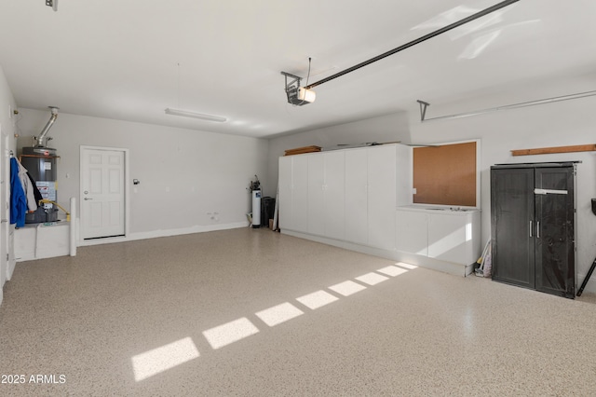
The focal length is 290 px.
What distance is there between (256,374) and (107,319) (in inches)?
69.1

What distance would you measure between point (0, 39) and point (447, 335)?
5123 millimetres

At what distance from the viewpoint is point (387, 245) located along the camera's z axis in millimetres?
5227

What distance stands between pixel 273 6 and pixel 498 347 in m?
3.32

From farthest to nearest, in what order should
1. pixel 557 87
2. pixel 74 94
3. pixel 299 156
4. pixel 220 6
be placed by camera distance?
1. pixel 299 156
2. pixel 74 94
3. pixel 557 87
4. pixel 220 6

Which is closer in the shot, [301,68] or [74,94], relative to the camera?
[301,68]

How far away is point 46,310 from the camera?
9.83ft

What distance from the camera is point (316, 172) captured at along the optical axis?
261 inches

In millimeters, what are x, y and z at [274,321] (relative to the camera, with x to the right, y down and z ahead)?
(-228, 1187, 2811)

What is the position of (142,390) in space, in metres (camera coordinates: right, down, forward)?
(-0.99, 1.22, 1.86)

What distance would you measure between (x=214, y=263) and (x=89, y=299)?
184 cm

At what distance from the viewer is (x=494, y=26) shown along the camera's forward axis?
2.58m

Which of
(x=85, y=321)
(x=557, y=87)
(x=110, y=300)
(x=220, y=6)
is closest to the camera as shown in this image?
(x=220, y=6)

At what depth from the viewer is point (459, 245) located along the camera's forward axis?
4316 millimetres

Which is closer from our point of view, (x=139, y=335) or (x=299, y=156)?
(x=139, y=335)

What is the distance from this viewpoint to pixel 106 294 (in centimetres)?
347

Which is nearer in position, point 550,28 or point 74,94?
point 550,28

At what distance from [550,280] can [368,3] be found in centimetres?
384

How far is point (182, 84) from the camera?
4145 millimetres

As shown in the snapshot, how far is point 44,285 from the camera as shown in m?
3.69

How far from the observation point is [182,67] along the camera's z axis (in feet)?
11.6

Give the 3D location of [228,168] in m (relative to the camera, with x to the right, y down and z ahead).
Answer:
(-1.98, -0.86, 8.32)

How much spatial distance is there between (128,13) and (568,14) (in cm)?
365
